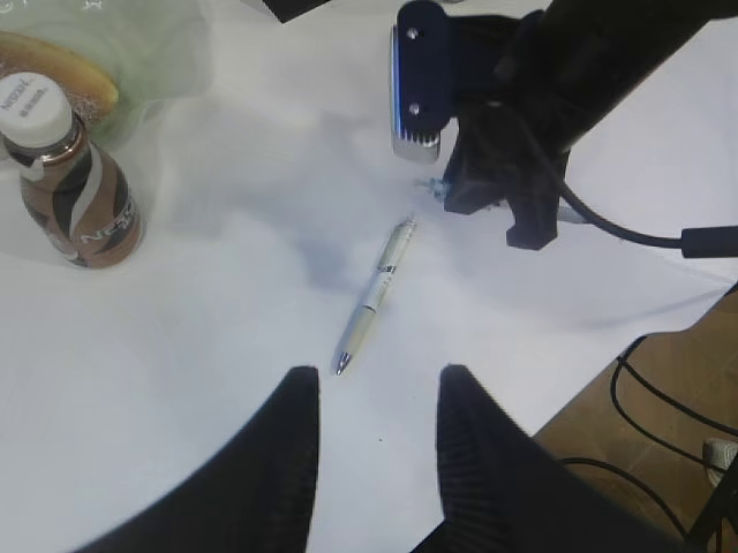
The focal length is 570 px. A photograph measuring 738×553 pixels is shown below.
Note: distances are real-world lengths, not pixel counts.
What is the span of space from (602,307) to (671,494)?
937 millimetres

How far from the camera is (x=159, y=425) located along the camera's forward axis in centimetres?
38.0

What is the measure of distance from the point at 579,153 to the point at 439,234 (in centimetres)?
17.1

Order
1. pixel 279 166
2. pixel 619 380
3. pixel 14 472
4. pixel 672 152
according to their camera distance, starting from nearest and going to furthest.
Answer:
pixel 14 472 < pixel 279 166 < pixel 672 152 < pixel 619 380

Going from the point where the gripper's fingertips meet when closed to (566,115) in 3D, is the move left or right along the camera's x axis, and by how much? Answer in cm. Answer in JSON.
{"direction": "right", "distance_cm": 9.3}

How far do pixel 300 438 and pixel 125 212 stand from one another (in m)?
0.31

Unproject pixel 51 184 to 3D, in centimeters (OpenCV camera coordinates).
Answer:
(-16.7, -3.8, 30.1)

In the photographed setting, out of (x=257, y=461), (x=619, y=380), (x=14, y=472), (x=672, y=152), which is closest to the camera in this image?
(x=257, y=461)

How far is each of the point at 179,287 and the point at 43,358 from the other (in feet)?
0.32

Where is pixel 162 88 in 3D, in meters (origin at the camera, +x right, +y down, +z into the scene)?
(-0.166, -0.136, 0.457)

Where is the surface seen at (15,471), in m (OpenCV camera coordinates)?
(-0.219, 0.132, 0.353)

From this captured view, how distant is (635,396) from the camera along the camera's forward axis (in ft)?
4.05

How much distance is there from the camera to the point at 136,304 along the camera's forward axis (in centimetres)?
40.2

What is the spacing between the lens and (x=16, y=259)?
394mm

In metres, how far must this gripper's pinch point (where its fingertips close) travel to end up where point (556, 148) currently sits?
0.22

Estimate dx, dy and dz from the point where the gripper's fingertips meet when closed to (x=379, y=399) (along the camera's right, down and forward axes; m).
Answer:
(0.005, 0.073, 0.298)

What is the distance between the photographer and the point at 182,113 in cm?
46.1

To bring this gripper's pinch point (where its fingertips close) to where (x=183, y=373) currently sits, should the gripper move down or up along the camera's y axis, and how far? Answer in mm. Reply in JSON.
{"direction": "down", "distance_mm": 49}

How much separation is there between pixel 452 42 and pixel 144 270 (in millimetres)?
267

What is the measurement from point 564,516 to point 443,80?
0.25 meters

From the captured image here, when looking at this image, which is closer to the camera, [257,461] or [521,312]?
[257,461]

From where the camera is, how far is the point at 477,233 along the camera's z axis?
1.589 ft

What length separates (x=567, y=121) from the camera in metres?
0.28

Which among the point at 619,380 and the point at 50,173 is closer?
the point at 50,173

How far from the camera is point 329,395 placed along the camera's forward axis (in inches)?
16.18

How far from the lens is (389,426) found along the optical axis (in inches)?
16.26

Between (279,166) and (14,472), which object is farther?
(279,166)
